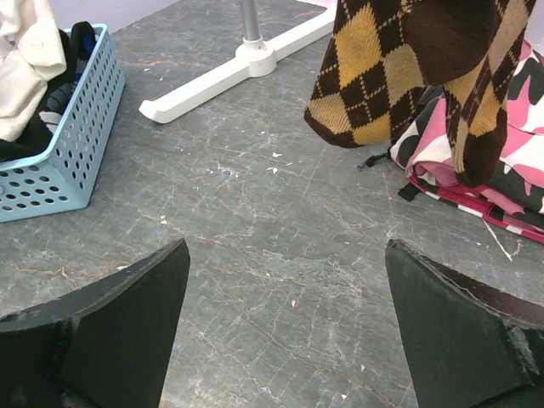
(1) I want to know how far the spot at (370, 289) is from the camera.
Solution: 300 mm
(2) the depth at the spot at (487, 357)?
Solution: 70 mm
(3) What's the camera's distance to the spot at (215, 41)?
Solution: 634 mm
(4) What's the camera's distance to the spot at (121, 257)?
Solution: 359 mm
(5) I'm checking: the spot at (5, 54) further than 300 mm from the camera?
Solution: Yes
